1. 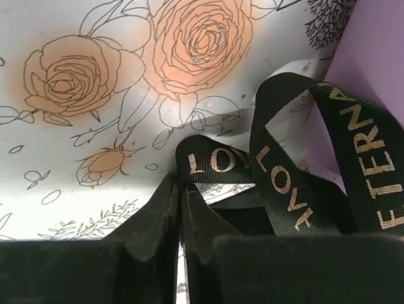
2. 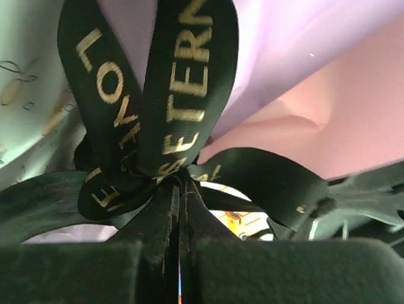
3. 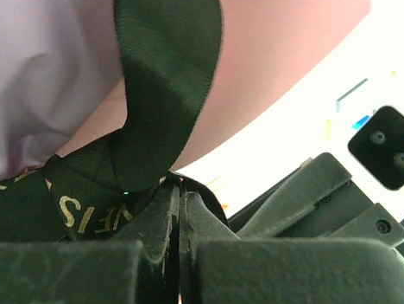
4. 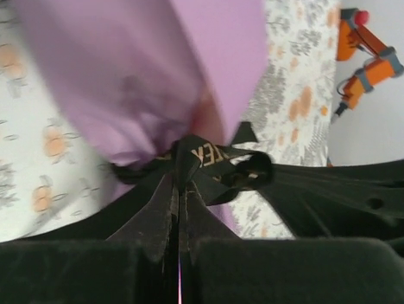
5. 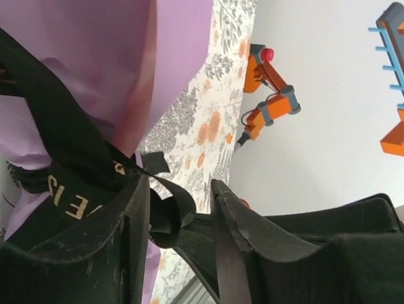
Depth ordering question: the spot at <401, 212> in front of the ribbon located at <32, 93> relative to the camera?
No.
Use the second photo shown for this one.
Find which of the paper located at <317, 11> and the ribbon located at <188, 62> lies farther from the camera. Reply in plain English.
The paper is deeper.
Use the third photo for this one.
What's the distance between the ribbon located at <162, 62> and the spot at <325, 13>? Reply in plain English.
Around 6.8 centimeters.
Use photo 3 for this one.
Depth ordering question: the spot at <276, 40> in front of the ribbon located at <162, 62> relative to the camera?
No.
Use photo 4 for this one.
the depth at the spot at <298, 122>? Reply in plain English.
Maybe 50.9 centimeters.
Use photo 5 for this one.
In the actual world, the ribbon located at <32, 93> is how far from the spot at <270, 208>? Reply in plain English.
Roughly 61.7 centimeters.
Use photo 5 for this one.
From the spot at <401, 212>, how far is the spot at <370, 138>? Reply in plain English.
Close to 45.6 centimeters.
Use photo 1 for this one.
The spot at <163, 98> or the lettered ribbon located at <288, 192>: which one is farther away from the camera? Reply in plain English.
The lettered ribbon located at <288, 192>, I'd say.
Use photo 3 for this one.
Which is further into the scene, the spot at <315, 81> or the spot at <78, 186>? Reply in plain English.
Looks like the spot at <315, 81>.
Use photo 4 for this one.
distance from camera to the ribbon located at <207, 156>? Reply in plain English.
18.8 centimeters.
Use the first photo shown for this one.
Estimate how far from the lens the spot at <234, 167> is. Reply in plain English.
The camera is 14.6 centimeters from the spot at <234, 167>.
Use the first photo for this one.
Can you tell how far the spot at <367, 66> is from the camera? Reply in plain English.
I'd say 12.7 centimeters.
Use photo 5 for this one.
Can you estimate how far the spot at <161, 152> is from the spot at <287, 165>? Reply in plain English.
It comes to 37.2 centimeters.
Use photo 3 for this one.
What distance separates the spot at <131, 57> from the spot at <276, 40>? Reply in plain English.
Looks like 6.0 centimeters.
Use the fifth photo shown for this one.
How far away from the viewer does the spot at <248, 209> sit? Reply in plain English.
Maybe 10.4 centimeters.
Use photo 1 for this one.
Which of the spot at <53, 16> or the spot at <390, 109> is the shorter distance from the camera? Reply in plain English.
The spot at <53, 16>, it seems.
